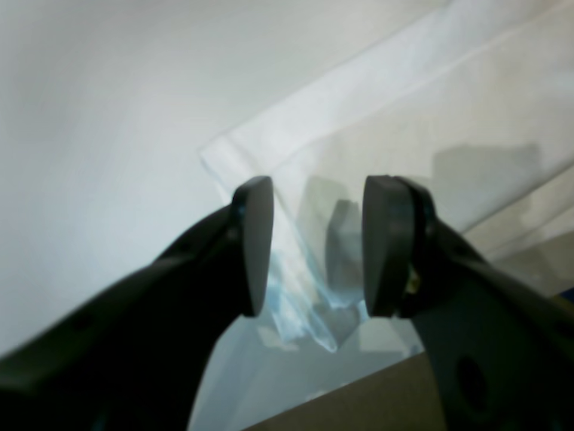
Camera distance of the spot at pixel (160, 58)? Round it. Spell it out.
seventeen centimetres
Is the spot at pixel (509, 46) more than 10 centimetres from where the picture was taken? Reply YES or NO.
YES
What is the distance between the spot at pixel (318, 150) and the spot at pixel (306, 318), measured point to point? Round it. Spell it out.
ten centimetres
If I'm looking through this camera, how far away is the spot at pixel (170, 214)? Round it. Spell it out.
nineteen centimetres
When you look at this photo, can you tell me which of the two, the spot at pixel (275, 405) or the spot at pixel (318, 150), is positioned farther away from the camera that took it?
the spot at pixel (275, 405)
In this picture, how far from the camera is the spot at pixel (306, 318)? Round it. Spell it out.
nineteen centimetres
Could you tell me how far apart the spot at pixel (509, 46) and the spot at pixel (170, 214) really are? Round it. Spell it out.
twenty centimetres
